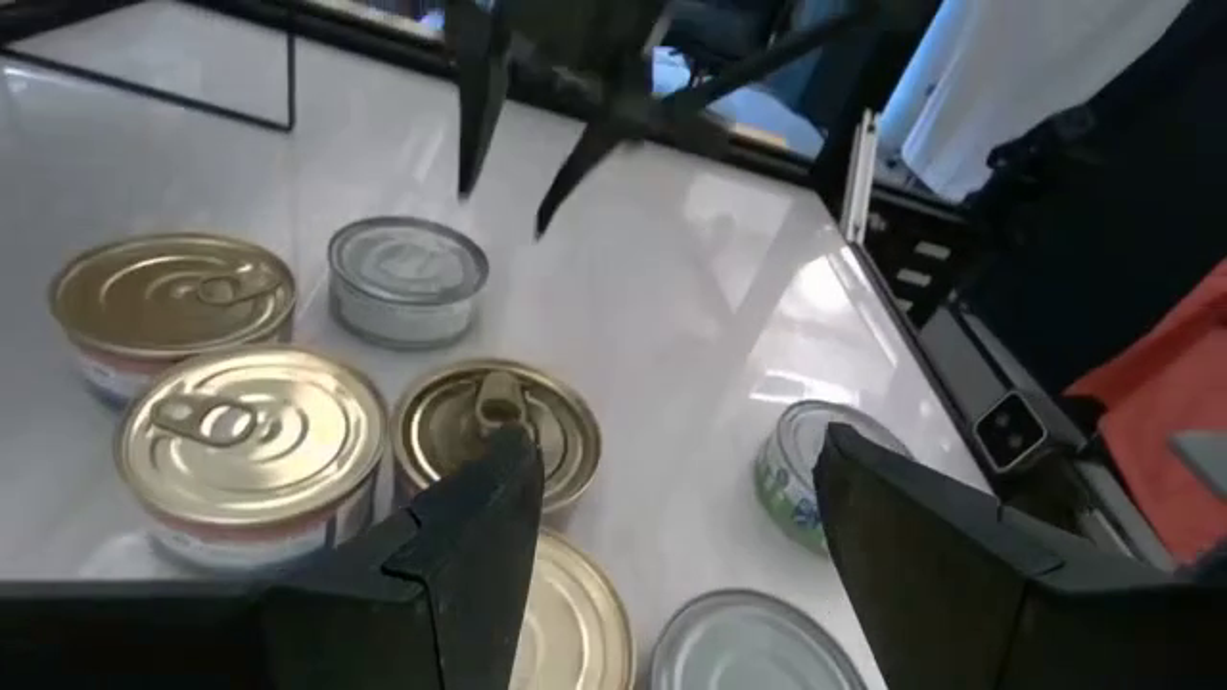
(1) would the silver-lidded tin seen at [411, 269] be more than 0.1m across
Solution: No.
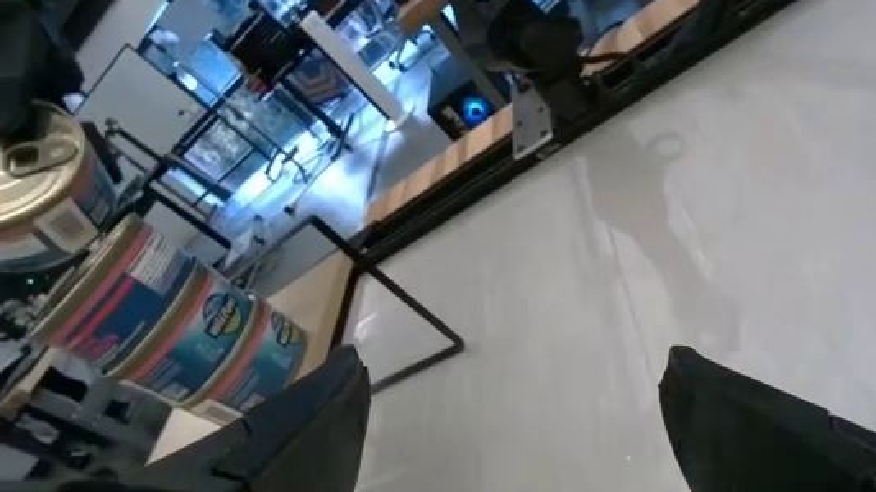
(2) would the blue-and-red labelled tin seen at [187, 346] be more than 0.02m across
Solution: Yes.
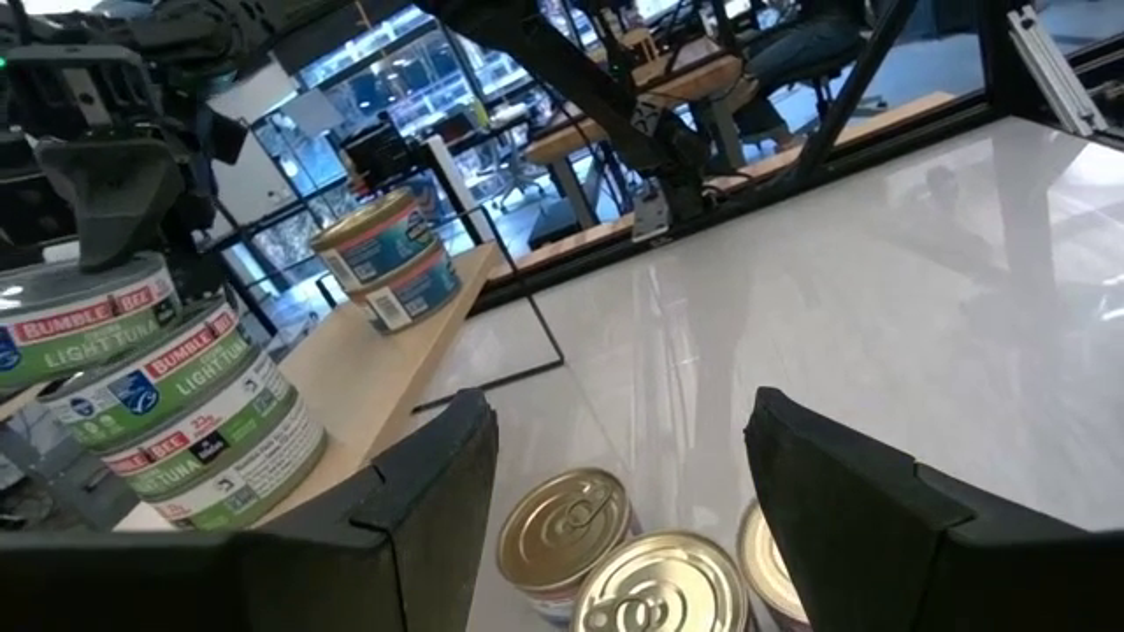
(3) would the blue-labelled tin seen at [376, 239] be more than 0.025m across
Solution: Yes.
